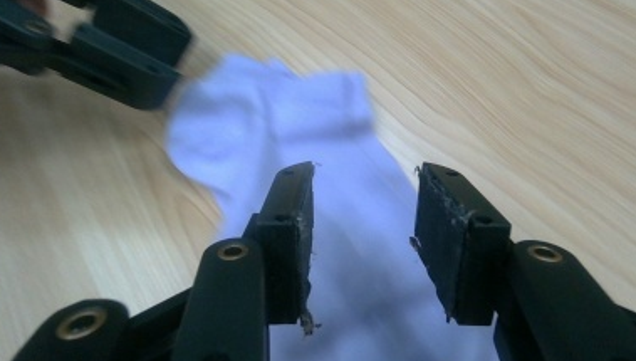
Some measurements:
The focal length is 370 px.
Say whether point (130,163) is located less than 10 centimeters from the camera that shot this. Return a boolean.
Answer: false
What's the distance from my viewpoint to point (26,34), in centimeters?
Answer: 11.7 centimeters
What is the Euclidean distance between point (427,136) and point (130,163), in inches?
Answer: 5.8 inches
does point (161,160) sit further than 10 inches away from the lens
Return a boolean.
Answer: false
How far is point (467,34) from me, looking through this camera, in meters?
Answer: 0.213 meters
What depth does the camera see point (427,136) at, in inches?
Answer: 7.1 inches
